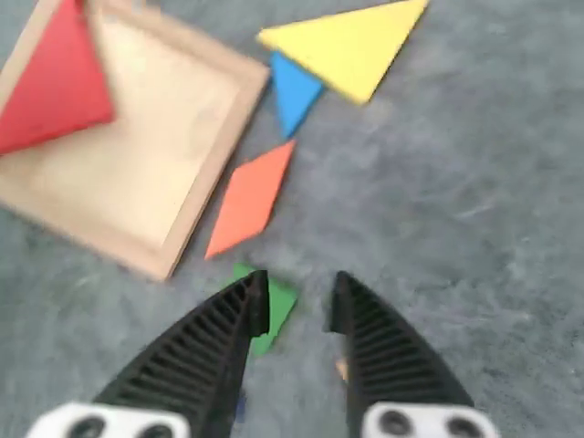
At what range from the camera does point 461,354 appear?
0.232 meters

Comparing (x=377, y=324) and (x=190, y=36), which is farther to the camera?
(x=190, y=36)

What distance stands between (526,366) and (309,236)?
14.3 centimetres

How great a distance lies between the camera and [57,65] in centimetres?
21.1

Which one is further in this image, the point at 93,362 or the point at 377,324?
the point at 93,362

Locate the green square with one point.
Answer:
(276,309)

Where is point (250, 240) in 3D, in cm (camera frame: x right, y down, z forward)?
(-2.8, 1.2, 22.6)

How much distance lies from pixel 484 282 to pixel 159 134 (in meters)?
0.197

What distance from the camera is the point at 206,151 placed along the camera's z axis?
22.3 centimetres

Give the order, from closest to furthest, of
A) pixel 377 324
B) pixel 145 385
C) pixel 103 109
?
pixel 145 385, pixel 377 324, pixel 103 109

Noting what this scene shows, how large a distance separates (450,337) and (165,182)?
17.9 cm

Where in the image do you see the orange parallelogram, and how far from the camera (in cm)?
[251, 197], 21.8 cm

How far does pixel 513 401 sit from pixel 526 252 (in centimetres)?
8.5

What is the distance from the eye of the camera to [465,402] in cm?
8.1

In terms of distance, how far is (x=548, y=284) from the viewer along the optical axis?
235 millimetres

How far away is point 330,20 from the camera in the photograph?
8.73 inches

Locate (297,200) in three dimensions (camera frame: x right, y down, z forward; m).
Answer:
(-0.002, -0.011, 0.227)

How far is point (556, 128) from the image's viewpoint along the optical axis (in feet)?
0.777

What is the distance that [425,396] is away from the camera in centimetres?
8.1
